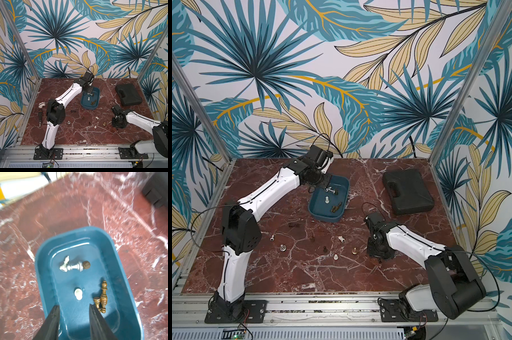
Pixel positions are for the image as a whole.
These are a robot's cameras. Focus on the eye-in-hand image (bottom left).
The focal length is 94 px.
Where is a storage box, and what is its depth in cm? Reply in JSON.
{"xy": [44, 273], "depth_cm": 20.9}
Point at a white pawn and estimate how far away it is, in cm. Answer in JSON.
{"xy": [77, 293], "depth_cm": 22.8}
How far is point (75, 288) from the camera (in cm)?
23.9
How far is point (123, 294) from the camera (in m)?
0.199
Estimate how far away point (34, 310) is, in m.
0.236
